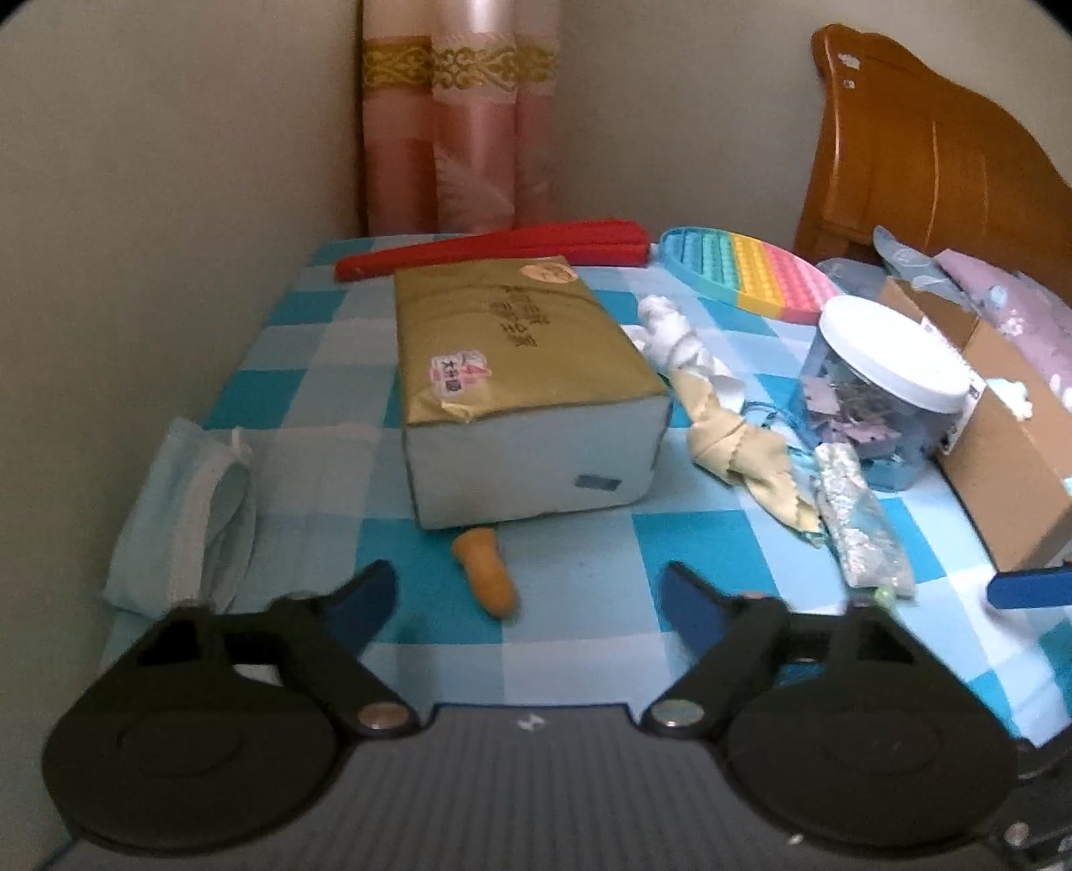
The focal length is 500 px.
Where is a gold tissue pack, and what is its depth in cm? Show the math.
Pixel: (516, 382)
Opposite edges: (400, 402), (654, 372)
Size in the image = sqrt((654 - 400)^2 + (402 - 372)^2) = 256 px
True size ≈ 8.9 cm
Distance = focal length * true size / size in the image = 500 * 8.9 / 256 = 17.4 cm
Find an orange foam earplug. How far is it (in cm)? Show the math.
Pixel: (486, 571)
Opposite edges: (468, 529), (501, 620)
Size in the image = sqrt((501 - 468)^2 + (620 - 529)^2) = 97 px
True size ≈ 3.4 cm
Distance = focal length * true size / size in the image = 500 * 3.4 / 97 = 17.5 cm
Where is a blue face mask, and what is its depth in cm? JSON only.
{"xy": [185, 516], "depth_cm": 14.8}
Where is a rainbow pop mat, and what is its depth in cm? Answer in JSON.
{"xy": [744, 272], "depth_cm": 41.2}
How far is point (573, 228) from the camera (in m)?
0.412
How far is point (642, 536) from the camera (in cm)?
19.5
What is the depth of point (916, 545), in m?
0.192
